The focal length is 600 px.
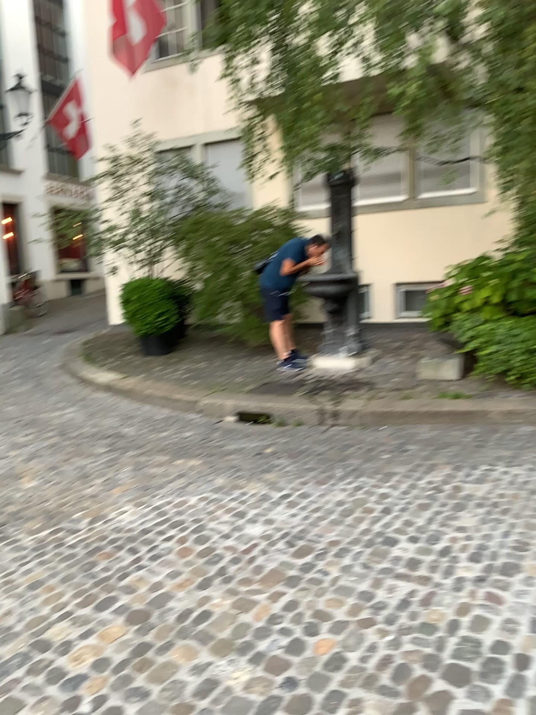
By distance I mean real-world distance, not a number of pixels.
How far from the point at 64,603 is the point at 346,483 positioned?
5.92ft

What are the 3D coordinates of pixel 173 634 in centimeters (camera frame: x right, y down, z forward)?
(-38, 110, 235)

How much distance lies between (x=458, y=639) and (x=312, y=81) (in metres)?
3.77

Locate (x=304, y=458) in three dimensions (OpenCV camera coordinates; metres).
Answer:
(0.25, 0.74, 4.28)

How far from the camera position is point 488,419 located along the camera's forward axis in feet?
15.9

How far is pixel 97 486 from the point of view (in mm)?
3893

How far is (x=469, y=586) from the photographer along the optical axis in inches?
99.1

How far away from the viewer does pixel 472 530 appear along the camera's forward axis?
3.00 m

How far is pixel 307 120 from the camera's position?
4.83 metres

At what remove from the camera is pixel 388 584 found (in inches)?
102

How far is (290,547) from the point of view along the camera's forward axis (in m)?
2.96

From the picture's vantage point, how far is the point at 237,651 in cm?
223

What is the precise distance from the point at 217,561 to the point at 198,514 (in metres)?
0.56

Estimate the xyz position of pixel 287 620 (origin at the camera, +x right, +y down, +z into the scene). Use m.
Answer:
(0.07, 1.06, 2.39)

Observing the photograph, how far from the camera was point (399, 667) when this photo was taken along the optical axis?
208cm

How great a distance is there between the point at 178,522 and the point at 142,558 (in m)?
0.40

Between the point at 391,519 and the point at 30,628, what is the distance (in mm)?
1809
